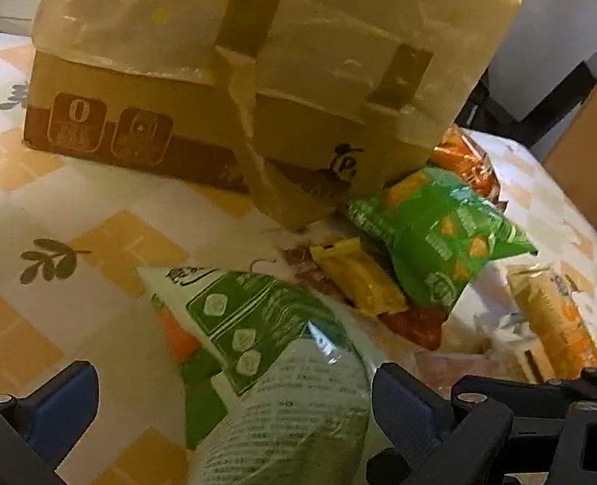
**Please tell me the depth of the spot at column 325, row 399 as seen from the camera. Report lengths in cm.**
~17.6 centimeters.

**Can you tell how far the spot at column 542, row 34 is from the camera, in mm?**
~1413 millimeters.

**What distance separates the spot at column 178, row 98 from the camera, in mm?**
~317 millimeters.

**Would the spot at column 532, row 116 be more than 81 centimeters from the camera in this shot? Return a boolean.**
True

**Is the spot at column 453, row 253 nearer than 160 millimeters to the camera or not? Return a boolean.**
False

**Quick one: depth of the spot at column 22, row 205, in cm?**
~29.1 centimeters.

